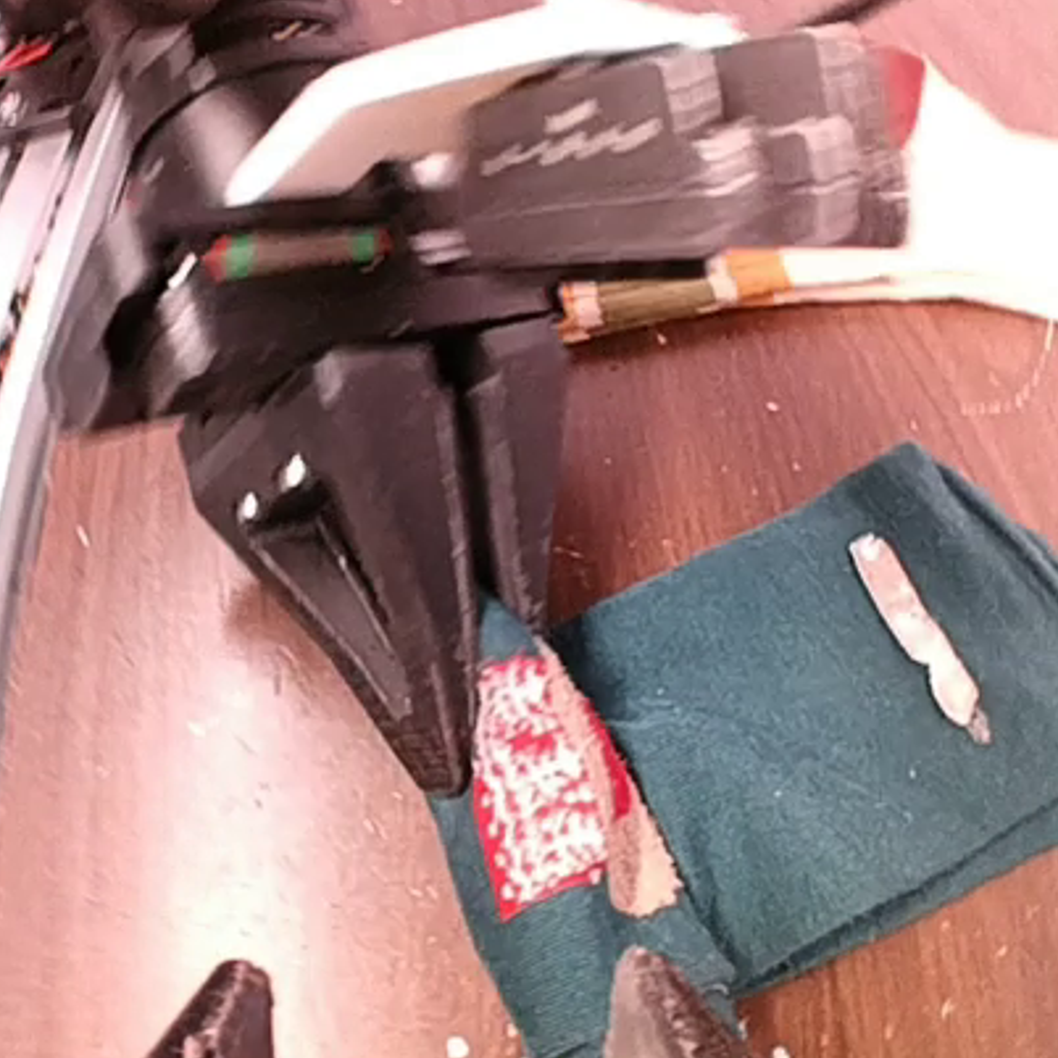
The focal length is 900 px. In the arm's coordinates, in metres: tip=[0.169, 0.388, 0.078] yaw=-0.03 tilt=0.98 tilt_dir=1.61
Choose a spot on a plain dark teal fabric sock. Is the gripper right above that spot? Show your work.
Plain dark teal fabric sock: pixel (827, 811)
Going straight down, the gripper lands at: (478, 1016)
Offset right in the image ≈ 0.067 m
Offset up in the image ≈ 0.031 m
Image right, in the arm's axes = (cos(yaw), sin(yaw)) = (cos(-0.03), sin(-0.03)) = (1.000, -0.030)
Image up, in the arm's axes = (-sin(yaw), cos(yaw)) = (0.030, 1.000)
Move = offset right · image right + offset up · image up = 0.067 · (1.000, -0.030) + 0.031 · (0.030, 1.000) = (0.068, 0.029) m
Goal = tip + move = (0.169, 0.388) + (0.068, 0.029) = (0.237, 0.417) m
Length of the move = √(0.068² + 0.029²) = 0.074 m
Lined up (within 0.02 m)? 0.074 ≥ 0.02, so no
